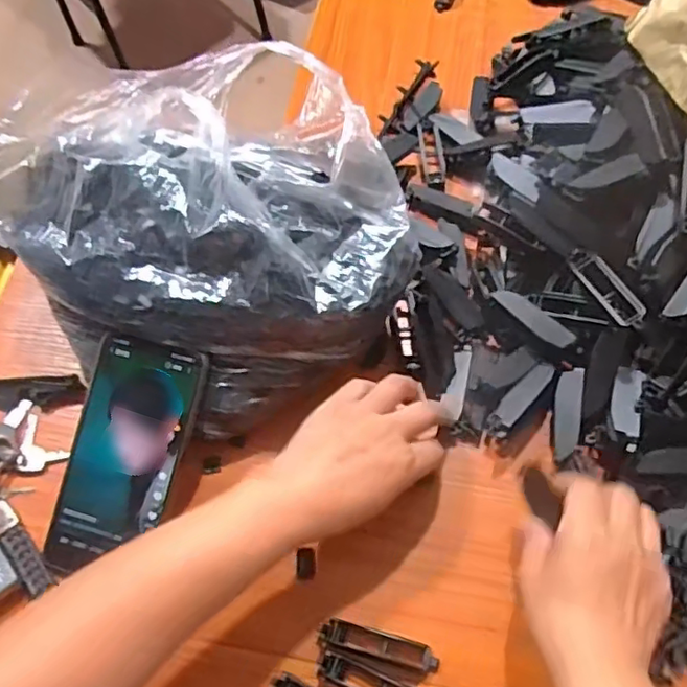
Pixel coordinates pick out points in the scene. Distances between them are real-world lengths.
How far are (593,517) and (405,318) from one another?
0.226 m

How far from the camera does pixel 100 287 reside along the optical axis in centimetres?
43.3

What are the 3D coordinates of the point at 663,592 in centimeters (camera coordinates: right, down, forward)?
(17.0, 13.3, 33.6)

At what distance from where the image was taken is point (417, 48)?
69.3cm

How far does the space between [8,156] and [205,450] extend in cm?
24.5

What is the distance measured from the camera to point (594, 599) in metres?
0.327

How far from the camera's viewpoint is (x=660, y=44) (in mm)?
442

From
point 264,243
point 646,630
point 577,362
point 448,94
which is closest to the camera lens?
point 646,630

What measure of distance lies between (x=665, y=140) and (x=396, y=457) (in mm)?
272

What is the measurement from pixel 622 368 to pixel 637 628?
0.184 meters

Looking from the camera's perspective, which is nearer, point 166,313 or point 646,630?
point 646,630

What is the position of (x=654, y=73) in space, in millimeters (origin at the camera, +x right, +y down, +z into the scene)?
(211, -182, 447)

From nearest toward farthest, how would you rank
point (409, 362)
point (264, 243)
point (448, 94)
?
point (264, 243) < point (409, 362) < point (448, 94)

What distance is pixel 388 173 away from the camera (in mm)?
457

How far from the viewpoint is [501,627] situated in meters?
0.406

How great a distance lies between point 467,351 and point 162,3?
175.2cm

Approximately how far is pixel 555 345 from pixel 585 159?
5.07 inches

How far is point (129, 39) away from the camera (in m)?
1.854

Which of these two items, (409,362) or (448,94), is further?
(448,94)

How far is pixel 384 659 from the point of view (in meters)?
0.395

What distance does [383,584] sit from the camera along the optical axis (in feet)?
1.391

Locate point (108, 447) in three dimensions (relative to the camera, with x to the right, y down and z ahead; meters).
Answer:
(-0.162, 0.072, 0.436)
